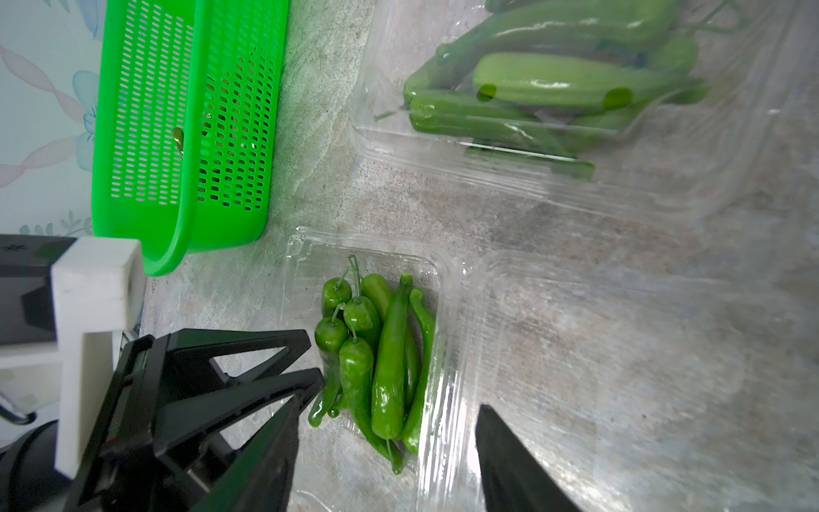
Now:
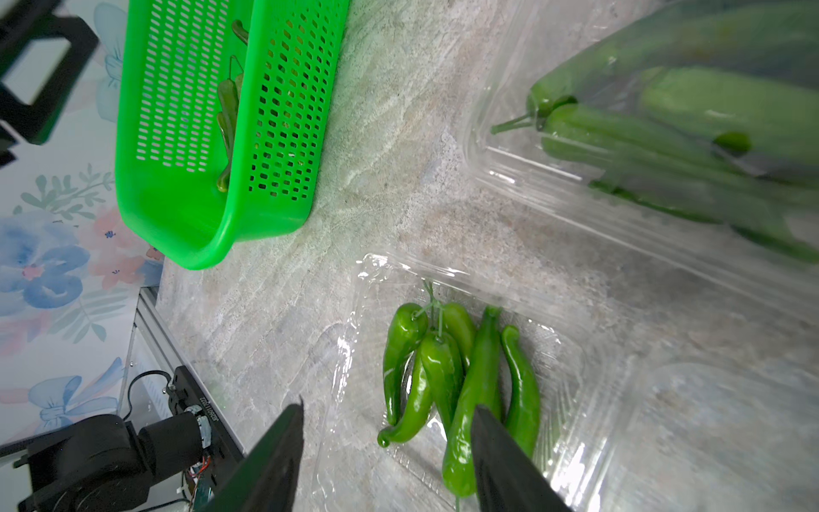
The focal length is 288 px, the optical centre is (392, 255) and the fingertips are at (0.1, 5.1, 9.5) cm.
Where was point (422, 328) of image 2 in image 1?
[345, 296]
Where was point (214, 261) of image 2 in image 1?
[171, 264]
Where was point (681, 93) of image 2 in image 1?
[490, 70]
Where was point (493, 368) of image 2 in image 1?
[401, 323]
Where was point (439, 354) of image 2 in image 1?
[357, 313]
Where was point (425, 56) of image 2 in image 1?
[343, 78]
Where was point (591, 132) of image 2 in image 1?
[438, 108]
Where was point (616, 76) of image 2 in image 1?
[457, 67]
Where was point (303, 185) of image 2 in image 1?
[255, 197]
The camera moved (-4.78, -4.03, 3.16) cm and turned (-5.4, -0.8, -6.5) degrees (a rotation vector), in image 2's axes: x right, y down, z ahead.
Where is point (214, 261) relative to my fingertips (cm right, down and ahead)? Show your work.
In image 1: (171, 264)
Lens distortion: small
Corrected for the turn = (171, 264) rotated by (5.4, 0.8, 6.5) degrees = (178, 212)
Disparity in y = 212 - 261 = -49 px
Pixels from centre = 212 - 255 = -43 px
Depth = (focal length * move down - pixels from centre * move ahead) / disparity = (288 * (-4.03) - (-43) * 3.16) / (-49) = (-1160.64 - (-135.88)) / (-49) = -1024.76 / (-49) = 20.9 cm
Right of the camera = (x - centre x) * depth / focal length = (214 - 392) * 20.9 / 288 = -12.9 cm
Down from the camera = (y - centre y) * depth / focal length = (261 - 255) * 20.9 / 288 = 0.4 cm
Offset = (right, down, depth) - fingertips = (-12.9, 0.4, 20.9) - (0.1, 5.1, 9.5) = (-13.0, -4.7, 11.4) cm
Between the fingers? no
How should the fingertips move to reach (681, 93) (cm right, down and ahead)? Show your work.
In image 1: (490, 70)
Lens distortion: small
Corrected for the turn = (490, 70) rotated by (5.4, 0.8, 6.5) degrees = (525, 42)
Disparity in x = 525 - 681 = -156 px
Pixels from centre = 525 - 392 = 133 px
Depth = (focal length * move right - pixels from centre * move ahead) / disparity = (288 * (-4.78) - 133 * 3.16) / (-156) = (-1376.64 - 420.28) / (-156) = -1796.92 / (-156) = 11.5 cm
Right of the camera ≈ 11.6 cm
Down from the camera ≈ -6.1 cm
Offset = (right, down, depth) - fingertips = (11.6, -6.1, 11.5) - (0.1, 5.1, 9.5) = (11.5, -11.2, 2.0) cm
Between the fingers? no
